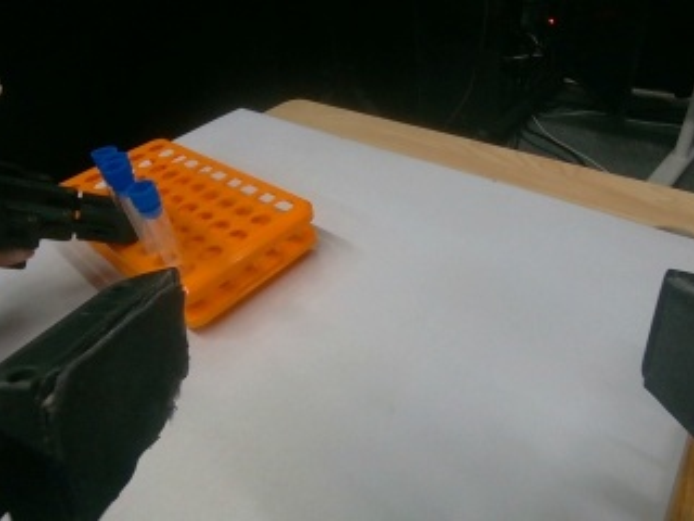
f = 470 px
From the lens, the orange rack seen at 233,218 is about 36.0 cm away.
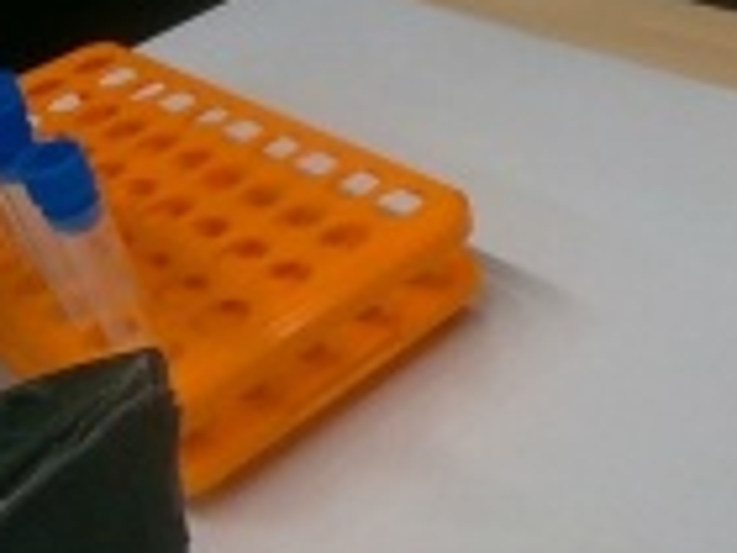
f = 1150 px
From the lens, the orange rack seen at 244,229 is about 38.0 cm away.
